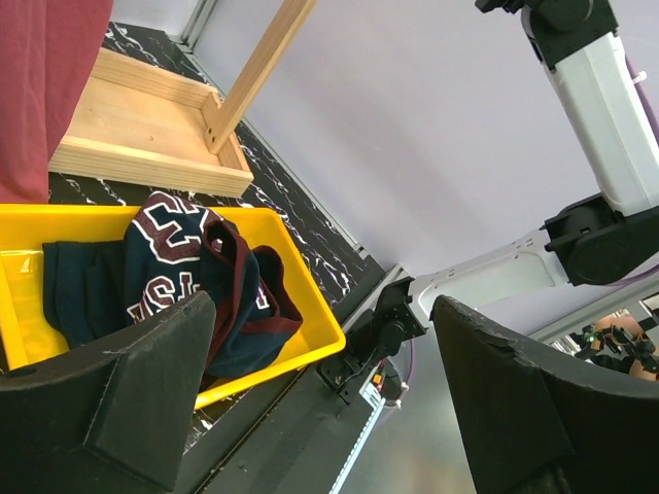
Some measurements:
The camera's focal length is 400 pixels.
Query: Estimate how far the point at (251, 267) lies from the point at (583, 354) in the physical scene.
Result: About 126.0 cm
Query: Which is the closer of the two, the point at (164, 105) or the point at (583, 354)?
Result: The point at (164, 105)
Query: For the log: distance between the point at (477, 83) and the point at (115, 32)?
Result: About 69.3 cm
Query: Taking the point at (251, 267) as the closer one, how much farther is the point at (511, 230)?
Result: About 37.8 cm
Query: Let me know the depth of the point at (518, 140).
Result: About 72.8 cm
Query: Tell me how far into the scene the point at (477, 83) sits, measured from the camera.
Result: About 72.6 cm
